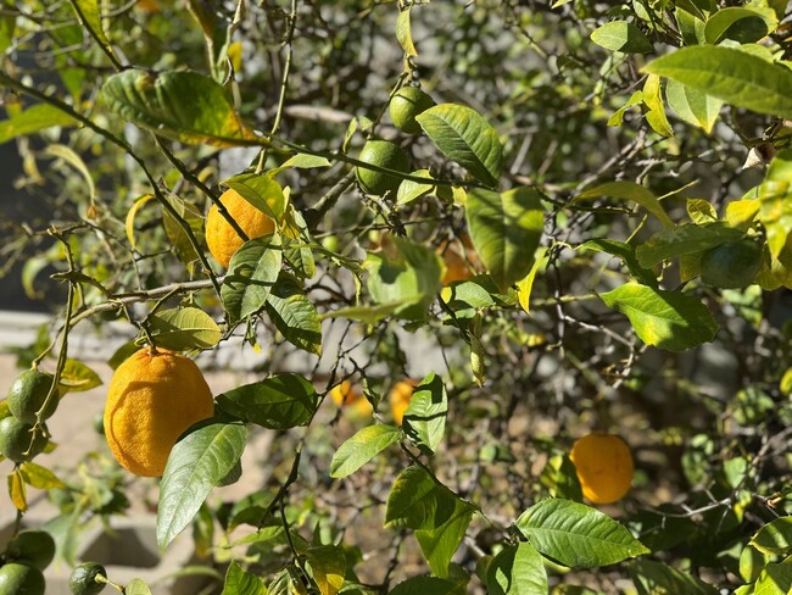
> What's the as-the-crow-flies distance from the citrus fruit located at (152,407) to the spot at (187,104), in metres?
Just about 0.235 metres.
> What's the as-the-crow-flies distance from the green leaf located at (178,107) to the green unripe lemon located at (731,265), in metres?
Just about 0.307 metres.
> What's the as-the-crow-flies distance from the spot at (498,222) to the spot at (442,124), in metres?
Just about 0.128 metres.
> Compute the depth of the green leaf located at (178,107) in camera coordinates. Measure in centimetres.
It's 58.4 centimetres away.
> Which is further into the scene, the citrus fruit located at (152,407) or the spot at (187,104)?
The citrus fruit located at (152,407).
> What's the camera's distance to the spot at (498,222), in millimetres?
592 millimetres or so.
